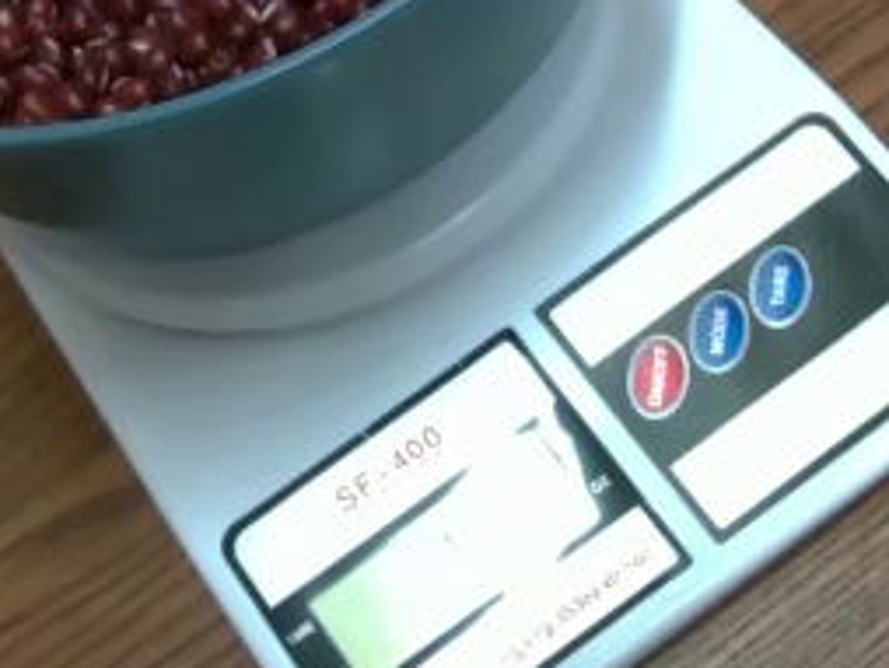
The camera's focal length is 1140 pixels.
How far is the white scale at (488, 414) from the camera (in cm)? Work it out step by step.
Real size ~ 15.0 cm
Opposite edges: (180, 536), (831, 93)
Apparent size = sqrt((831 - 180)**2 + (536 - 93)**2) = 787 px
Distance from the camera = focal length * real size / apparent size = 1140 * 15.0 / 787 = 21.7 cm
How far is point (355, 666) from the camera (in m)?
0.203
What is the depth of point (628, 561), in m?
0.203
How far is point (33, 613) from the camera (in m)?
0.234
